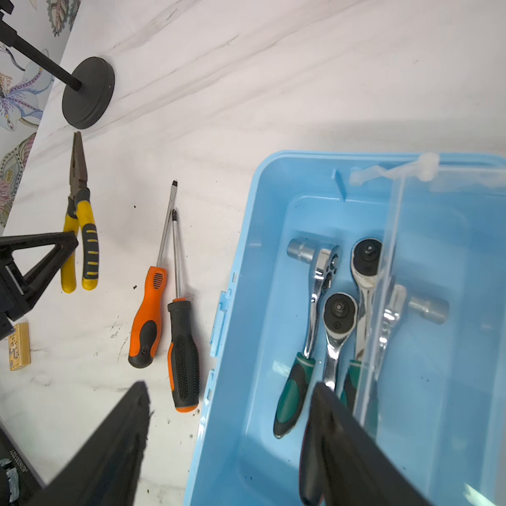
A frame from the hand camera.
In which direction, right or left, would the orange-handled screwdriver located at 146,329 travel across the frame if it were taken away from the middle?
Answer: left
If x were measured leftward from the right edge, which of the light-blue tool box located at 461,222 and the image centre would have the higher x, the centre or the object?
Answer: the centre
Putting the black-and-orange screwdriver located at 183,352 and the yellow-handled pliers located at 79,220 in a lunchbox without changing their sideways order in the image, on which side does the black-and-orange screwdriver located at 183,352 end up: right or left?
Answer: right
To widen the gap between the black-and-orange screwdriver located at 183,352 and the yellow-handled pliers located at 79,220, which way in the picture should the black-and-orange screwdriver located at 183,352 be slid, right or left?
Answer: right
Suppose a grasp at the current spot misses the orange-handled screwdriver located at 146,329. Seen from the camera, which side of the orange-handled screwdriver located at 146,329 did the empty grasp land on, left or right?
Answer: right
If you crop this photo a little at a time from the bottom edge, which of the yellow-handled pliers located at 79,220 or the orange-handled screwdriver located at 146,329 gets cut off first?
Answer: the orange-handled screwdriver
